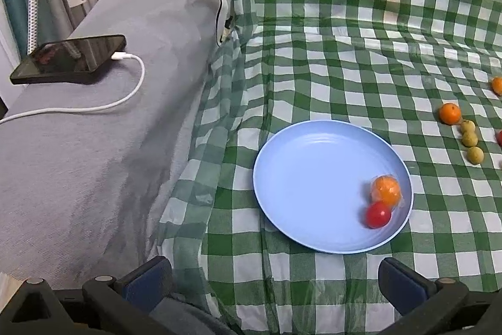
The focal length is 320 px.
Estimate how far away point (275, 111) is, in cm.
45.3
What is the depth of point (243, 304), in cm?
31.0
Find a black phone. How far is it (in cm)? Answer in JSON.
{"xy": [75, 60], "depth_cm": 28.4}
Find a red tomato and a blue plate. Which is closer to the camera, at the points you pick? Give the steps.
Red tomato: pixel (377, 217), depth ~ 35.2 cm
Blue plate: pixel (315, 172), depth ~ 40.8 cm
Depths: 35.2 < 40.8
Closer to the camera: red tomato
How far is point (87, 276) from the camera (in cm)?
22.7
